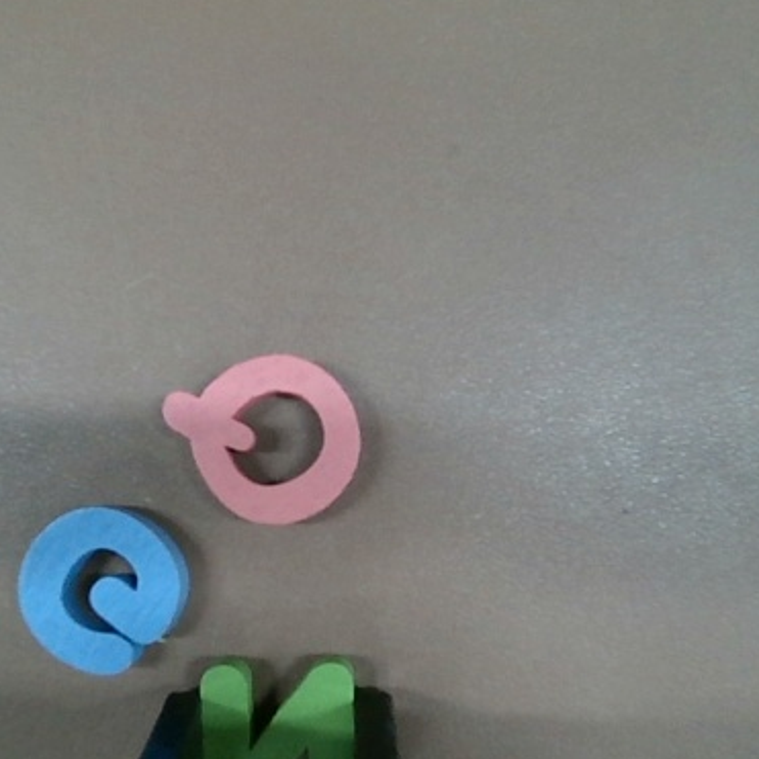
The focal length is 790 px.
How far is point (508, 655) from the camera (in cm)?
15.8
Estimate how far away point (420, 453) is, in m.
0.159
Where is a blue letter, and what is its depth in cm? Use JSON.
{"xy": [103, 590], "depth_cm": 15.4}
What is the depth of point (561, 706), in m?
0.157
